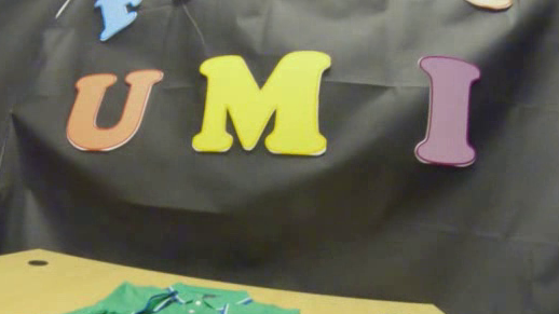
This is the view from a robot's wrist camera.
Question: Is pixel (473, 166) farther from the camera than pixel (112, 261), or is it the other way around?
A. pixel (112, 261)
B. pixel (473, 166)
Answer: A.

Question: What's the depth of pixel (356, 228) in this frame?
A. 1337mm
B. 779mm
Answer: B.

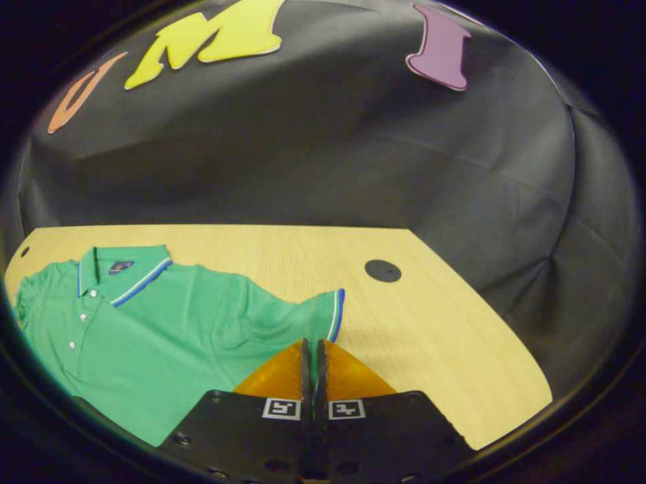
Question: Is pixel (412, 204) farther from the camera than pixel (423, 125), or is it the other way around?
A. pixel (423, 125)
B. pixel (412, 204)
Answer: B.

Question: What's the depth of pixel (462, 199) in this frame?
A. 233mm
B. 373mm
Answer: B.

